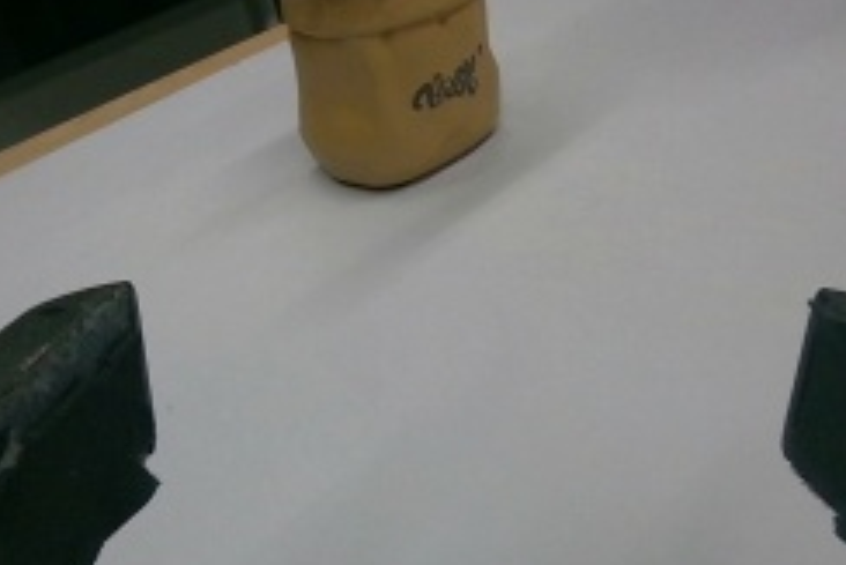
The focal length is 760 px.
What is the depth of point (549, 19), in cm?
41.9
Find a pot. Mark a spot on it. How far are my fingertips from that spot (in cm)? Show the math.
Where the fingertips would meet: at (482, 367), depth ≈ 11.2 cm
Pot: at (393, 71), depth ≈ 27.0 cm
Ahead = object depth - fingertip depth = 27.0 - 11.2 = 15.8 cm
Right of the fingertips ≈ -1.8 cm
Down from the fingertips ≈ -10.4 cm
Total distance = sqrt(ahead^2 + right^2 + down^2) = sqrt(15.8^2 + (-1.8)^2 + (-10.4)^2) = 19.0 cm
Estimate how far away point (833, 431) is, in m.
0.089
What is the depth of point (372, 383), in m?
0.215
